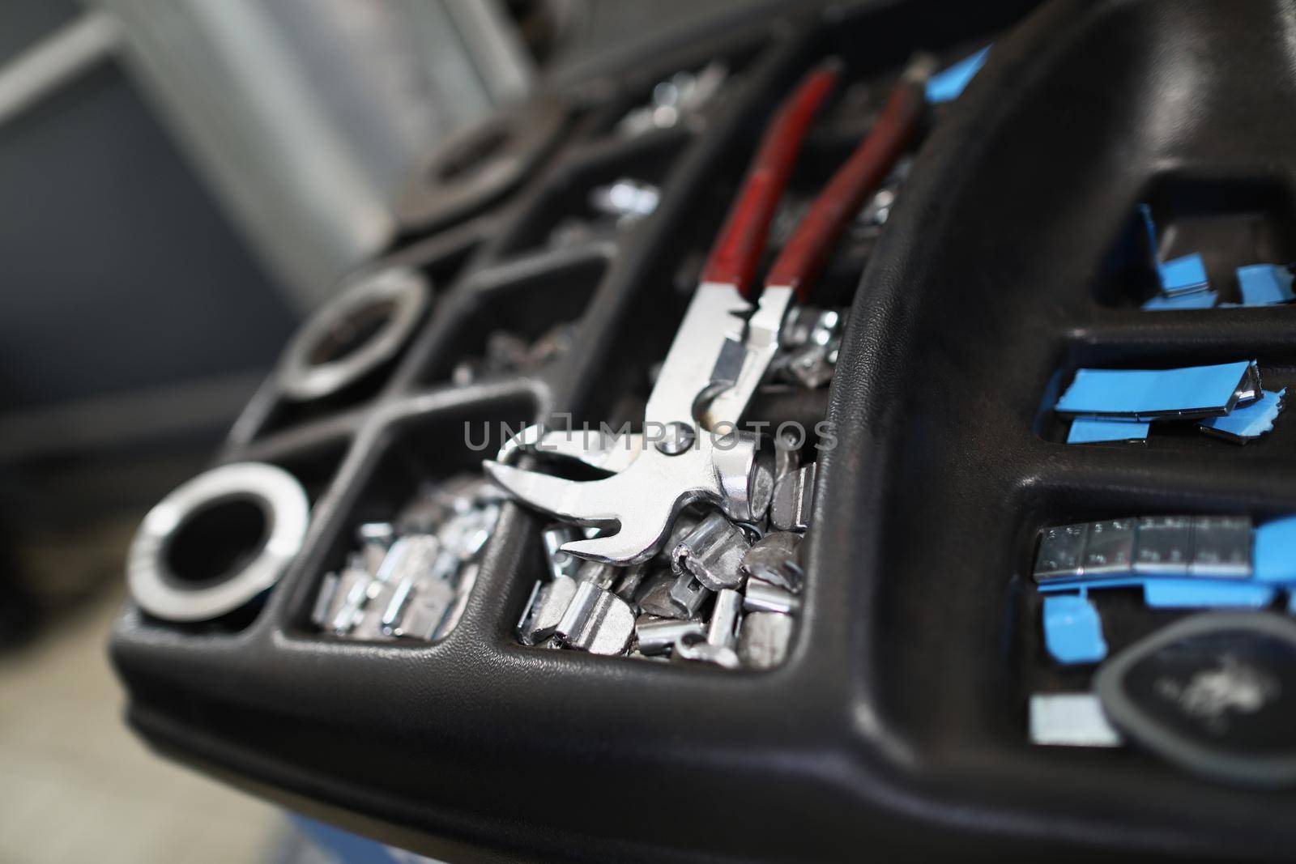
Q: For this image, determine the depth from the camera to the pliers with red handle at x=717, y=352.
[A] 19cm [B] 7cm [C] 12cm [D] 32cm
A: D
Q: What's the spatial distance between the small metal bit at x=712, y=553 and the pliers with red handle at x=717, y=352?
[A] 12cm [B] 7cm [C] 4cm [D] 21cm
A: B
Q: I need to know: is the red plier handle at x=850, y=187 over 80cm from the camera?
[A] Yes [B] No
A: B
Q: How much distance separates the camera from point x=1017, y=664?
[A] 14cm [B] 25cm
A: B
